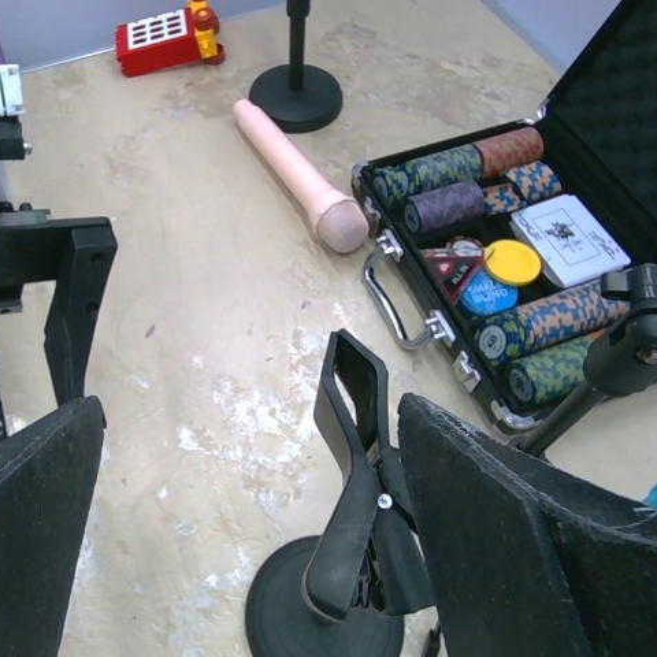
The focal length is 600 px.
[INFO] jaw tip to the beige microphone at pixel (x=333, y=211) distance (centimeters): 43.2
